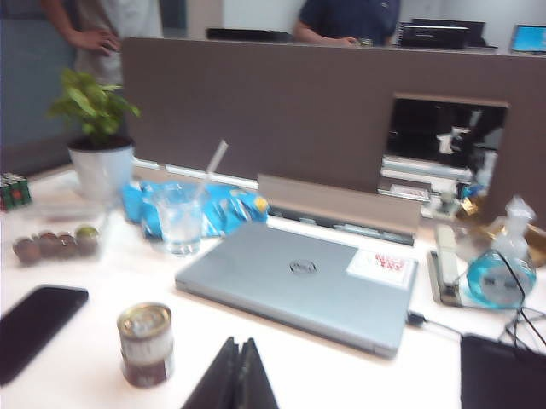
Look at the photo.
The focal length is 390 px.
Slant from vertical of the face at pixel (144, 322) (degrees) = 89
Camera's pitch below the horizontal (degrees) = 23
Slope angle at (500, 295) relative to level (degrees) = 89
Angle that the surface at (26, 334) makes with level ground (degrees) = 1
